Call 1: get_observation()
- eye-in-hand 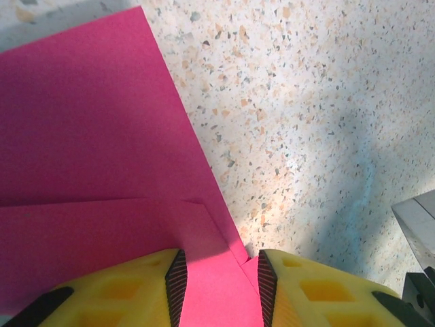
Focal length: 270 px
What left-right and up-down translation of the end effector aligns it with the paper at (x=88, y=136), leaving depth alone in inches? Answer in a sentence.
Translate 1.4 inches left and 1.9 inches up.

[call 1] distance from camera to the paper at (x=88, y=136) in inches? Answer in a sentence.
Its depth is about 2.7 inches.

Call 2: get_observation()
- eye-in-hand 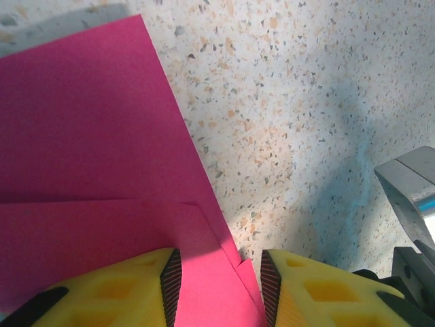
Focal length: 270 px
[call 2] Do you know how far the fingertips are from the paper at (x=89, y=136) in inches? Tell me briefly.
2.3 inches, roughly.

